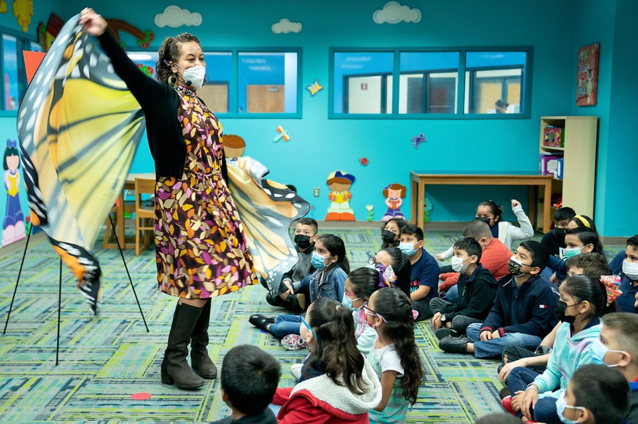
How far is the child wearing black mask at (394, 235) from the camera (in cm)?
505.1
